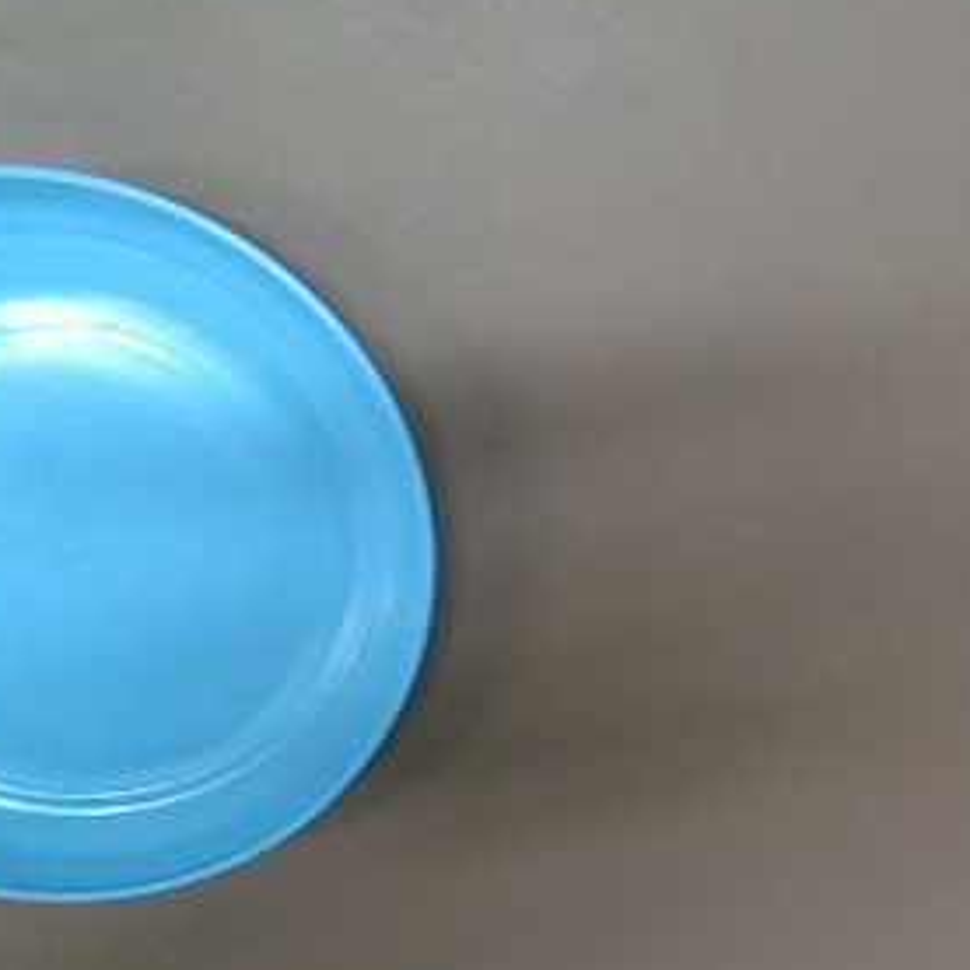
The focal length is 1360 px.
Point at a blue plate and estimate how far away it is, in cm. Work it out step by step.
Position in the image: (22, 506)
Opposite edges: (24, 169), (24, 894)
Size in the image = 894 - 169 = 725 px
Actual size ≈ 19.5 cm
Distance from the camera = focal length · actual size / size in the image = 1360 · 19.5 / 725 = 36.6 cm
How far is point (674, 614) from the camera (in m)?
0.418
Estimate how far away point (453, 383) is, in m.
0.384
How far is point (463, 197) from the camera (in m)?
0.370
